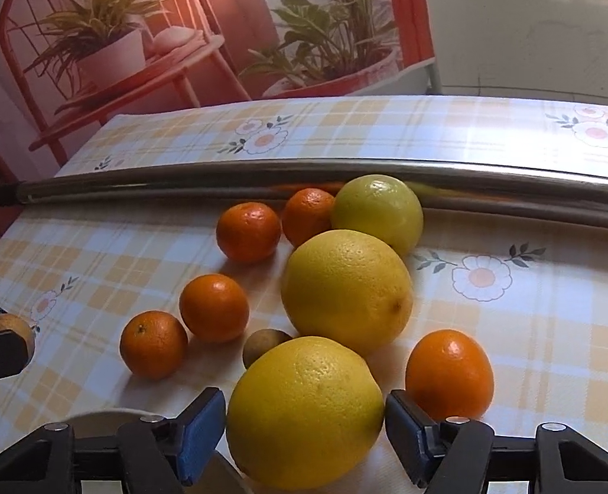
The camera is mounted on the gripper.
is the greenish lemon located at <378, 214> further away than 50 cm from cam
No.

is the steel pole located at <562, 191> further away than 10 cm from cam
Yes.

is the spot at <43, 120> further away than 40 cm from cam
Yes.

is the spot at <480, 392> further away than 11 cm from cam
Yes.

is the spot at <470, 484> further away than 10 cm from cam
No.

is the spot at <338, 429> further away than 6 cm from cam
Yes.

